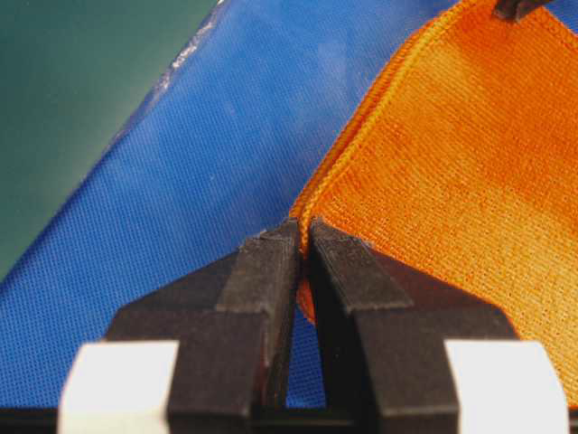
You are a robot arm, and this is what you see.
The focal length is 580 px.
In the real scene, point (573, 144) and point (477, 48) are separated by 5 centimetres, point to point.
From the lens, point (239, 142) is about 22 centimetres away.
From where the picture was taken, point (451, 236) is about 19 centimetres away.
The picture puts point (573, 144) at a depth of 20 centimetres.
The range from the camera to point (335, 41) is 23 centimetres.
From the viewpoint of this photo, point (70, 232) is 20 centimetres away.
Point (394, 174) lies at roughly 19 centimetres from the camera.
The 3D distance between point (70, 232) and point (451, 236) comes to 13 centimetres.
